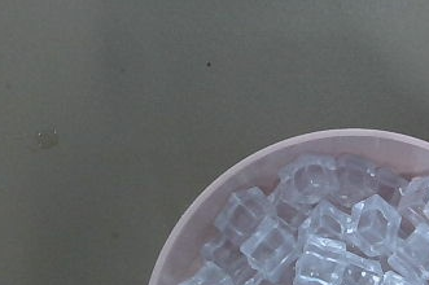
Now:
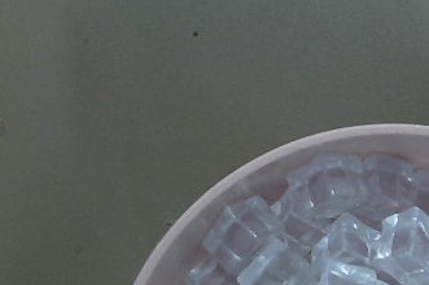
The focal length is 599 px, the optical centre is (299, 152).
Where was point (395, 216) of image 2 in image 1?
[362, 203]
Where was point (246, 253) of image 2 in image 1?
[247, 229]
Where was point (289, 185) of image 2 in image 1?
[280, 180]
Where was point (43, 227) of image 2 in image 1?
[86, 217]
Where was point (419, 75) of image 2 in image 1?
[385, 96]
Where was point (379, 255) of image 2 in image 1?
[348, 231]
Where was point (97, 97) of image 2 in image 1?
[131, 114]
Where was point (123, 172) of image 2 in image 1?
[151, 173]
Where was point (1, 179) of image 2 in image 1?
[54, 179]
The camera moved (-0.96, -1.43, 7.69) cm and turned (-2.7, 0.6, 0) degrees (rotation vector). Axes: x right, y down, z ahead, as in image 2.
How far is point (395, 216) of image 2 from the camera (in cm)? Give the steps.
Same point in image 1: (362, 203)
Lens distortion: small
Without the rotation = (362, 203) rotated by (2.7, -0.6, 0) degrees = (355, 175)
Shift in y = 175 − 216 = -41 px
Pixels from centre = 175 − 152 = 23 px
Depth = (focal length × move down − pixels from centre × move ahead) ÷ shift = (599 × (-1.43) − 23 × 7.69) ÷ (-41) = (-856.57 − 176.87) ÷ (-41) = -1033.44 ÷ (-41) = 25.2 cm
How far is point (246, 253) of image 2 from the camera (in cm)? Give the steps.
Same point in image 1: (247, 229)
Lens distortion: small
Without the rotation = (247, 229) rotated by (2.7, -0.6, 0) degrees = (241, 201)
Shift in y = 201 − 253 = -52 px
Pixels from centre = 201 − 152 = 49 px
Depth = (focal length × move down − pixels from centre × move ahead) ÷ shift = (599 × (-1.43) − 49 × 7.69) ÷ (-52) = (-856.57 − 376.81) ÷ (-52) = -1233.38 ÷ (-52) = 23.7 cm
